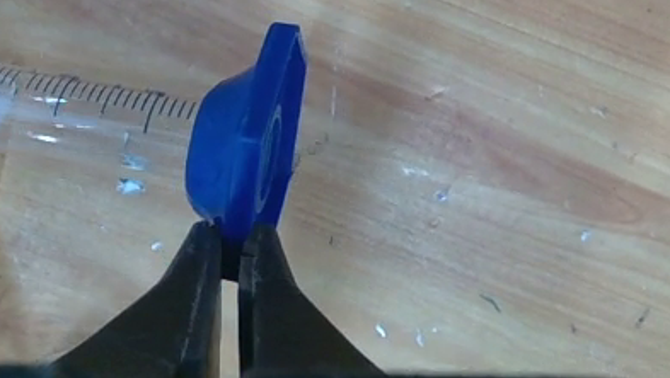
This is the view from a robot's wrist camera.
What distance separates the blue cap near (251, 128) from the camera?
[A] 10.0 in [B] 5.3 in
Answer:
[B]
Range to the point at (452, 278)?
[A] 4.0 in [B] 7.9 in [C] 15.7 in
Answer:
[B]
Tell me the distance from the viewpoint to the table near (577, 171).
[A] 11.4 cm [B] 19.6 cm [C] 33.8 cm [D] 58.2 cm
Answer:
[B]
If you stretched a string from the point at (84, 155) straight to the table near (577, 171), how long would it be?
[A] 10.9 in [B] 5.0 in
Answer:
[B]
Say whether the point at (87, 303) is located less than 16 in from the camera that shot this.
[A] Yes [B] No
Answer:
[A]
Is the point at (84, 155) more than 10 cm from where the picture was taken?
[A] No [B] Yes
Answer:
[B]
